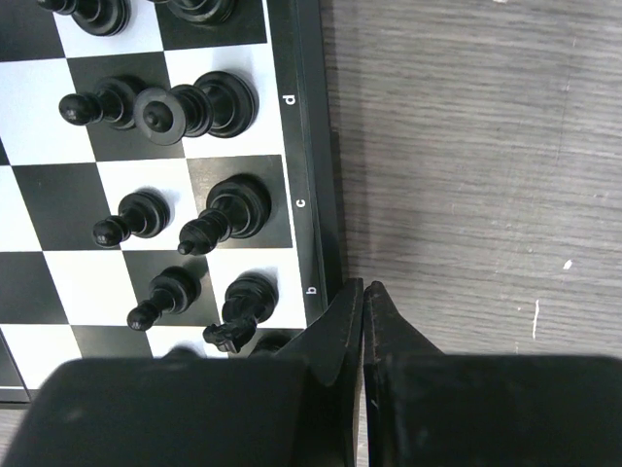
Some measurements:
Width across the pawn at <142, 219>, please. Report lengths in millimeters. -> roughly 13mm
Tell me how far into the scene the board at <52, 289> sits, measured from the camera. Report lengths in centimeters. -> roughly 16.0cm
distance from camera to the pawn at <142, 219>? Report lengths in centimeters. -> roughly 14.0cm
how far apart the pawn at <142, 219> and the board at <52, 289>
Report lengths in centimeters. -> roughly 5.6cm
